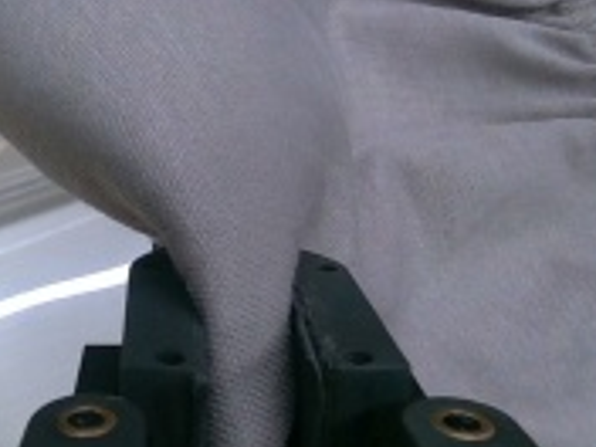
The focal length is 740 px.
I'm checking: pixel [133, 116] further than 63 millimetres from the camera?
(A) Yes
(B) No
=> A
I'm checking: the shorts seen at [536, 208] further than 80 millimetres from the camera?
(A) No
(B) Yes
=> B
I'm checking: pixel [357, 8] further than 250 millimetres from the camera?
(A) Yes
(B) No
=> B
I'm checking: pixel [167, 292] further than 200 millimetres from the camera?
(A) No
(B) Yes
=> A
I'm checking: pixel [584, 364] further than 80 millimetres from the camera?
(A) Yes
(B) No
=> A
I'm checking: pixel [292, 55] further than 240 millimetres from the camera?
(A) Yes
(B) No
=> B
